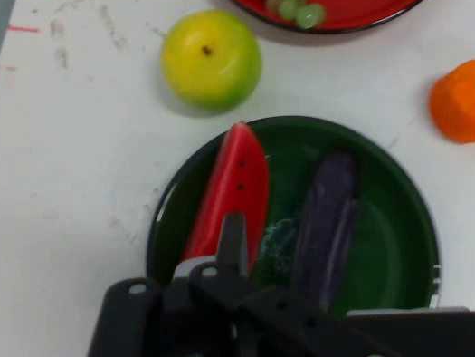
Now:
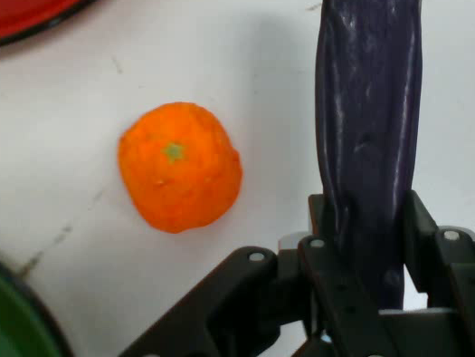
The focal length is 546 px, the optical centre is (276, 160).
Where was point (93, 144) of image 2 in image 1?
[406, 92]
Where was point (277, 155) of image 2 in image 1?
out of view
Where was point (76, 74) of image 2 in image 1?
[392, 52]
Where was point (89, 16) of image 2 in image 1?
[397, 18]
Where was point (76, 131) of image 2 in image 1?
[395, 85]
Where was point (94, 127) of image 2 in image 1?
[405, 82]
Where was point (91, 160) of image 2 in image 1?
[405, 102]
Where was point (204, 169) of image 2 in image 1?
out of view
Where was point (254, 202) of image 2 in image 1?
out of view
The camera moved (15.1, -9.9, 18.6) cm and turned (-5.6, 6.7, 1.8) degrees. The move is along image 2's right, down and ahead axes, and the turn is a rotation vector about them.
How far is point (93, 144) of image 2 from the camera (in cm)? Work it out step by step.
In image 1: (406, 92)
Lens distortion: small
Corrected for the turn = (406, 92) rotated by (5.6, -6.7, -1.8) degrees = (339, 36)
Shift in x = 339 - 93 = 246 px
Pixels from centre = 339 - 276 = 63 px
Depth = (focal length * move right - pixels from centre * move ahead) / shift = (546 * 15.1 - 63 * 18.6) / 246 = (8244.6 - 1171.8) / 246 = 7072.8 / 246 = 28.8 cm
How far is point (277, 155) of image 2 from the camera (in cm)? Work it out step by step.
In image 1: out of view, so can't triangulate
Depth by eye ~ 29.5 cm
